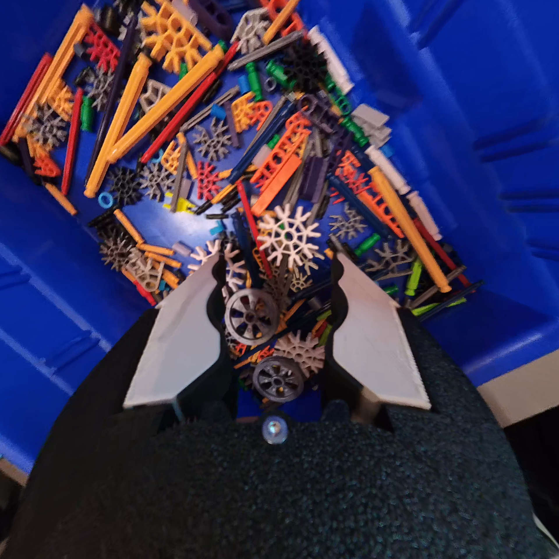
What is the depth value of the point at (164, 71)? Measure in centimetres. 13.3
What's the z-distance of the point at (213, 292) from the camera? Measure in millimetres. 99
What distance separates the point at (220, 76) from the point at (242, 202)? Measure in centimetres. 6.8
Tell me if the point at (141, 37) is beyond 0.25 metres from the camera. no
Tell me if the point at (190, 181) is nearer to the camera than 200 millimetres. yes
